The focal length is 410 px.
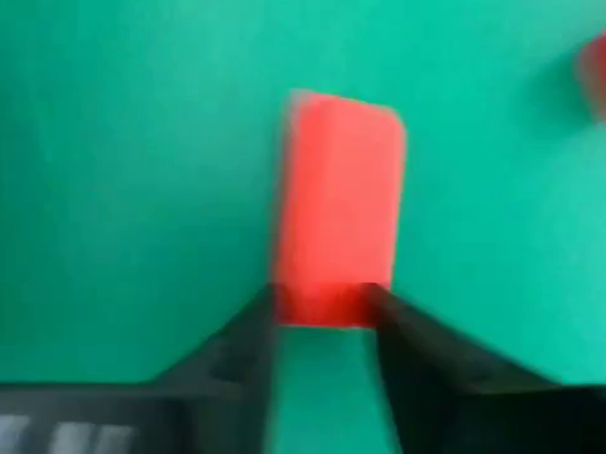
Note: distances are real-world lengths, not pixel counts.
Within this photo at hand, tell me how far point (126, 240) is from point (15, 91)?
47 mm

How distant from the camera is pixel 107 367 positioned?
0.331ft

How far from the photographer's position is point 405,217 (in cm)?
12.2

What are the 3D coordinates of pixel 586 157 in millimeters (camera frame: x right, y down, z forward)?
(92, -23, 138)

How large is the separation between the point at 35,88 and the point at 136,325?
0.067 meters

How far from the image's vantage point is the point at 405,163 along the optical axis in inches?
4.84

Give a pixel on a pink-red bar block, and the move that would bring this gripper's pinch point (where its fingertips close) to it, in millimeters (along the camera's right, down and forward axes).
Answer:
[337,208], offset (5, -24, -3)

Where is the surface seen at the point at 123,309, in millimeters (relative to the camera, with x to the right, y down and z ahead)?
(-46, 21, 103)

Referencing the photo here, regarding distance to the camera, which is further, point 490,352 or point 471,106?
point 471,106

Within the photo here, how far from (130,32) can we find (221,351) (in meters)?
0.090

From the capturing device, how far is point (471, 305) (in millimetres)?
125

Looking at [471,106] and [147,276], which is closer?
[147,276]

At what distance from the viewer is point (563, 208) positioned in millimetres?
134

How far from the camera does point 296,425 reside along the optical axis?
0.111m

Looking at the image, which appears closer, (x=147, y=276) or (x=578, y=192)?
(x=147, y=276)

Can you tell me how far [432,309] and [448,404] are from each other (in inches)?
2.48

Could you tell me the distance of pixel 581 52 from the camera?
14.0 cm

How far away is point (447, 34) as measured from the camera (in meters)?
0.129
